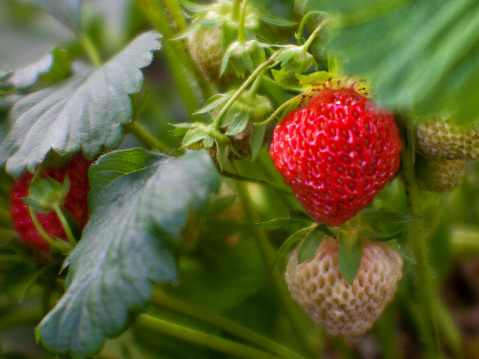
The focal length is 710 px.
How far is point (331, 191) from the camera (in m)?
0.17
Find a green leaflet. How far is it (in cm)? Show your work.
Pixel: (126, 243)
Opposite edges: (60, 353), (188, 152)
Size in pixels = √((188 - 60)² + (353 - 152)²) = 238 px
Physical size ≈ 5.6 cm
Distance from the camera = focal length · physical size / size in pixels = 710 · 5.6 / 238 = 16.7 cm
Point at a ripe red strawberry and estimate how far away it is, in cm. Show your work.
Pixel: (337, 152)
Opposite edges: (311, 217), (360, 94)
Size in pixels = √((360 - 311)² + (217 - 94)²) = 132 px
Physical size ≈ 3.2 cm
Distance from the camera = focal length · physical size / size in pixels = 710 · 3.2 / 132 = 17.2 cm
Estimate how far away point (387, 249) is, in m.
0.19
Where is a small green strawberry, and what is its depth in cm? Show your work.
Pixel: (341, 294)
Opposite edges: (291, 294), (401, 276)
Size in pixels = √((401 - 291)² + (294 - 276)²) = 111 px
Physical size ≈ 2.9 cm
Distance from the camera = focal length · physical size / size in pixels = 710 · 2.9 / 111 = 18.5 cm
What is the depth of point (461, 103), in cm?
15.8
